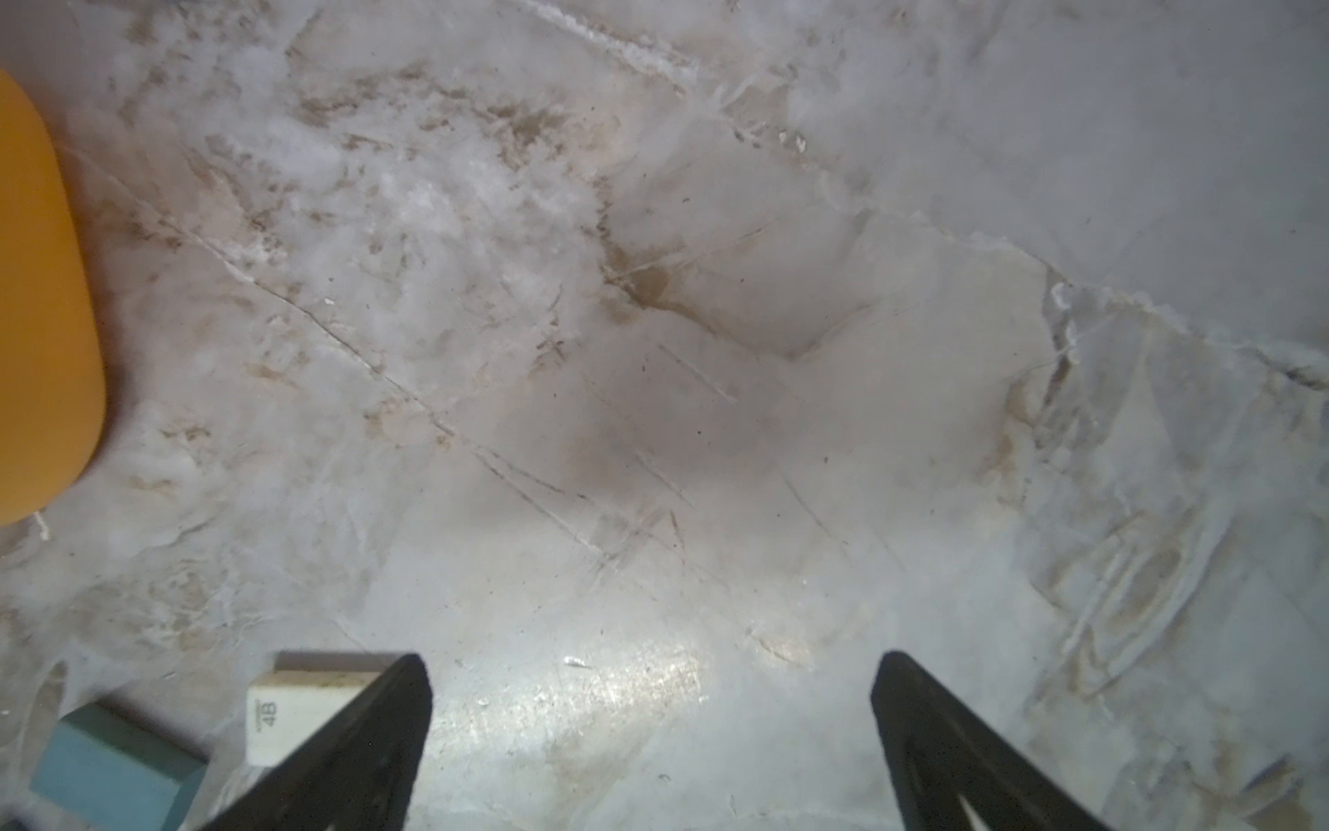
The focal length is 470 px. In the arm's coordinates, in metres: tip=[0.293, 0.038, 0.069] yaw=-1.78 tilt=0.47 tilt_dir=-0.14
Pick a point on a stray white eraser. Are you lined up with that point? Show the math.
Stray white eraser: pixel (293, 702)
Where the gripper would land: (664, 582)
Error right in the picture ≈ -0.115 m
Error up in the picture ≈ -0.034 m
Picture right, in the arm's axes = (cos(yaw), sin(yaw)) = (cos(-1.78), sin(-1.78)) = (-0.208, -0.978)
Picture up, in the arm's axes = (-sin(yaw), cos(yaw)) = (0.978, -0.208)
Move = error right × picture right + error up × picture up = -0.115 × (-0.208, -0.978) + (-0.034) × (0.978, -0.208) = (-0.009, 0.120) m
Goal = tip + move = (0.293, 0.038) + (-0.009, 0.120) = (0.284, 0.158) m
Length of the move = √((-0.009)² + 0.120²) = 0.120 m
Lined up (within 0.02 m)? 0.120 ≥ 0.02, so no
